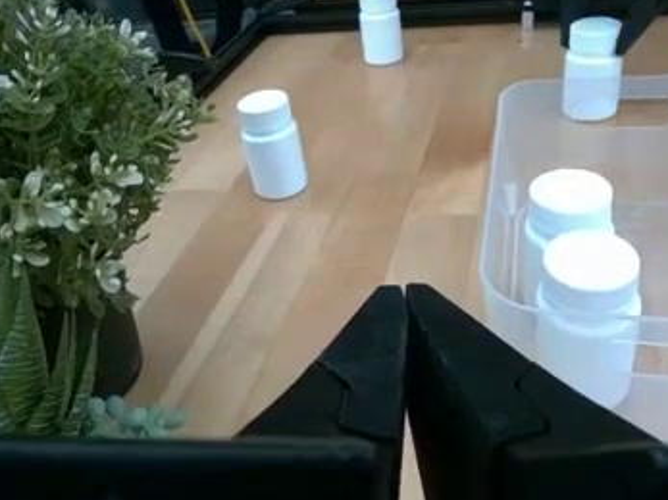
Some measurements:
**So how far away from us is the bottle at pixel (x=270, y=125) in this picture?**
About 17.0 inches.

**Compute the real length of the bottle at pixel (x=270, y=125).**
Around 3.1 inches long.

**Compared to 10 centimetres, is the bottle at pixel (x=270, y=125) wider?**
No.

